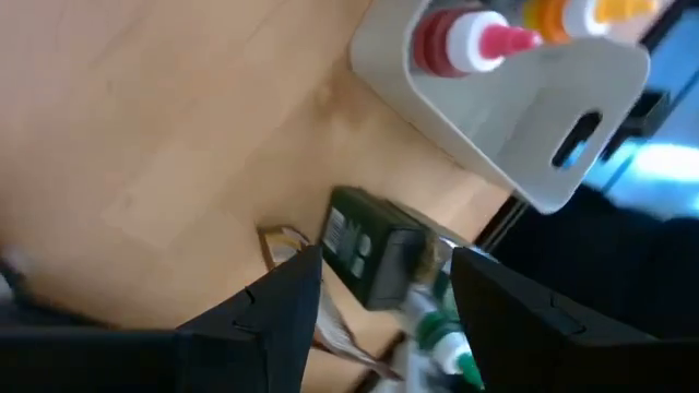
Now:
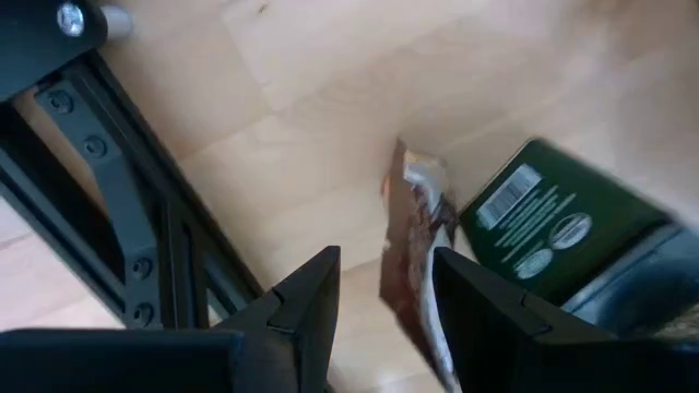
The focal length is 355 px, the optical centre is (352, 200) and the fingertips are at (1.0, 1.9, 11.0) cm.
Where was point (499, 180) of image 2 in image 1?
[326, 220]
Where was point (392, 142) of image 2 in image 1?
[255, 230]
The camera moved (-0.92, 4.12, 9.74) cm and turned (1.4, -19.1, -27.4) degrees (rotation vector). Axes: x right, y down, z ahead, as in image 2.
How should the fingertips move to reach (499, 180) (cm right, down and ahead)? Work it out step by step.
Match in image 1: (326, 220)
Lens distortion: small
With the camera's turn undone = (326, 220) rotated by (-1.4, 19.1, 27.4) degrees = (433, 243)
Disparity in x = 433 - 499 = -66 px
Pixels from centre = 433 - 352 = 81 px
Depth = (focal length · move right - pixels from centre · move ahead) / disparity = (355 · (-0.92) - 81 · 9.74) / (-66) = (-326.6 - 788.94) / (-66) = -1115.54 / (-66) = 16.9 cm
Right of the camera = (x - centre x) · depth / focal length = (499 - 352) · 16.9 / 355 = 7.0 cm
Down from the camera = (y - centre y) · depth / focal length = (180 - 200) · 16.9 / 355 = -1.0 cm
From the fingertips = (right, down, depth) - fingertips = (7.0, -1.0, 16.9) - (1.0, 1.9, 11.0) = (6.0, -2.9, 5.9) cm
Between the fingers? no
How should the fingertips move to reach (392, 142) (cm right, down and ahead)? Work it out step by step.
Match in image 1: (255, 230)
Lens distortion: small
With the camera's turn undone = (255, 230) rotated by (-1.4, 19.1, 27.4) degrees = (367, 218)
Disparity in y = 218 - 142 = 76 px
Pixels from centre = 218 - 200 = 18 px
Depth = (focal length · move down - pixels from centre · move ahead) / disparity = (355 · 4.12 - 18 · 9.74) / 76 = (1462.6 - 175.32) / 76 = 1287.28 / 76 = 16.9 cm
Right of the camera = (x - centre x) · depth / focal length = (392 - 352) · 16.9 / 355 = 1.9 cm
Down from the camera = (y - centre y) · depth / focal length = (142 - 200) · 16.9 / 355 = -2.8 cm
From the fingertips = (right, down, depth) - fingertips = (1.9, -2.8, 16.9) - (1.0, 1.9, 11.0) = (0.9, -4.7, 5.9) cm
Between the fingers? no
